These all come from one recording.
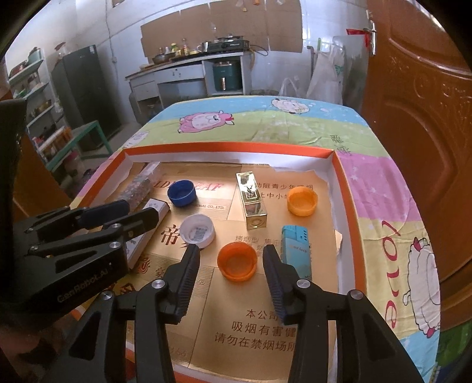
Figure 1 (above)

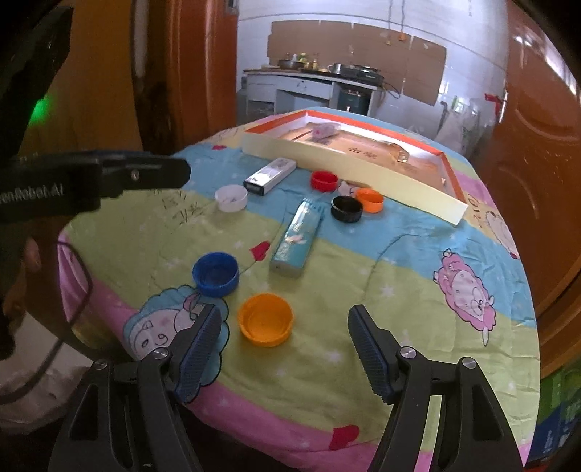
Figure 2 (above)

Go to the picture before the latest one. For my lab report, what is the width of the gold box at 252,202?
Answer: Approximately 1.7 centimetres
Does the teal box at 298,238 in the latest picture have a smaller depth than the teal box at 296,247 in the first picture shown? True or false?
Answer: False
